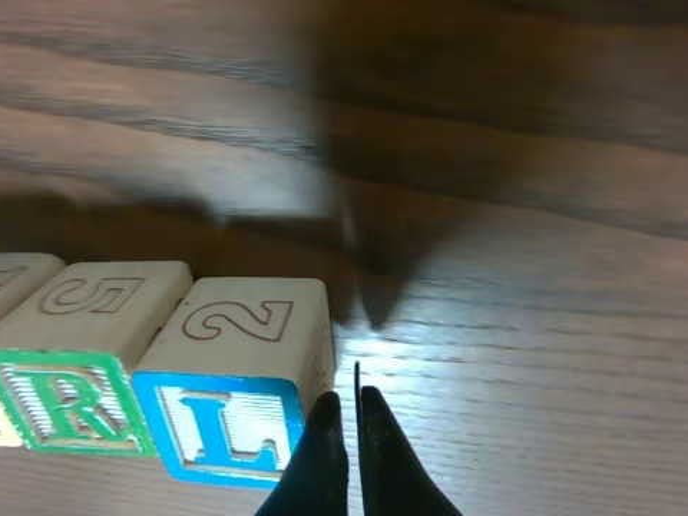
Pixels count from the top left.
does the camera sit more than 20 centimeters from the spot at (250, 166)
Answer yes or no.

No

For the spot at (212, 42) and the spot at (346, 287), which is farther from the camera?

spot at (346, 287)

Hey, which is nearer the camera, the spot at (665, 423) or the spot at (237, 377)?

spot at (237, 377)

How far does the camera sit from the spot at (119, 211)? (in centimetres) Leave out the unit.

9.9

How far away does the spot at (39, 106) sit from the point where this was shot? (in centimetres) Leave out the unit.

8.9

